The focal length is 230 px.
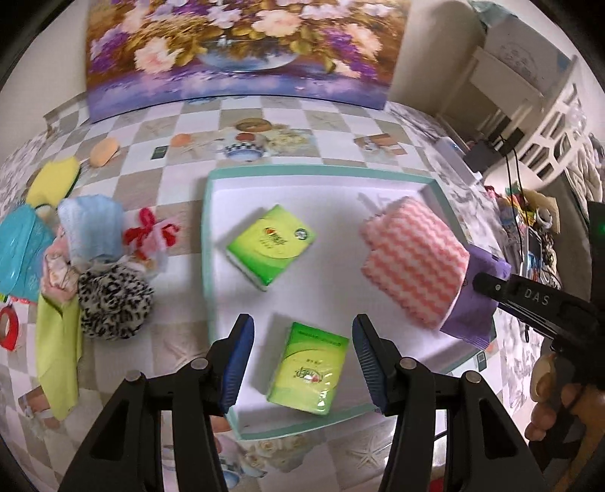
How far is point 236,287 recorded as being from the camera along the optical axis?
0.189 meters

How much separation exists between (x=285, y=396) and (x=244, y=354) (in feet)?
0.237

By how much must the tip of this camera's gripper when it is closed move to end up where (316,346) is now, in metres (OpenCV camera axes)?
(0.011, 0.028, 0.029)

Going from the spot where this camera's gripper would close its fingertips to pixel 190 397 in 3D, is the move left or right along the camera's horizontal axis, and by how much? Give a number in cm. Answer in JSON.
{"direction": "left", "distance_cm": 3.4}

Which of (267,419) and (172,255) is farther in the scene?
(172,255)

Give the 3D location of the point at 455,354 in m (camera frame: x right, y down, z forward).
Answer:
(0.172, 0.106, 0.203)

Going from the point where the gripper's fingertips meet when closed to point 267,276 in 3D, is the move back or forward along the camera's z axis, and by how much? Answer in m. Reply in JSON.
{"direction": "forward", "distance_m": 0.044}

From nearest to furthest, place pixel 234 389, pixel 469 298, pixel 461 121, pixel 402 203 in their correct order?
pixel 234 389 < pixel 469 298 < pixel 402 203 < pixel 461 121

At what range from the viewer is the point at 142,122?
0.255 m

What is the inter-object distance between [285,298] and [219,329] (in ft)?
0.201

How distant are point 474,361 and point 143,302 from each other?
0.353 meters

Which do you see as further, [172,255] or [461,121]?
[461,121]

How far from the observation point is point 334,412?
0.532 ft

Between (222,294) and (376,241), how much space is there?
0.158m

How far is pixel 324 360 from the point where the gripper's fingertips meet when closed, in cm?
4.9

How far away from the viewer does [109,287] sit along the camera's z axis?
12.8 cm

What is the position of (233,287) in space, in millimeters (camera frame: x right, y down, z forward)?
(-58, 23, 189)

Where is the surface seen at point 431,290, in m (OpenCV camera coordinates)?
(0.134, 0.031, 0.211)

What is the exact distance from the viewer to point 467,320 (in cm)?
16.9

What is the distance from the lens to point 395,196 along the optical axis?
27.8 centimetres

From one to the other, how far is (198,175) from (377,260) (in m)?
0.214

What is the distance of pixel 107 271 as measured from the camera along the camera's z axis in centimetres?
13.5

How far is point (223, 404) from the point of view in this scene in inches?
2.46

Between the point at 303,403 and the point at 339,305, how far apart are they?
0.091 m

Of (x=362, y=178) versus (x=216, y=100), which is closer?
(x=362, y=178)

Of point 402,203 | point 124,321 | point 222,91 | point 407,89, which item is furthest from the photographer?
point 407,89

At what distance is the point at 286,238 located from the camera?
0.189 metres
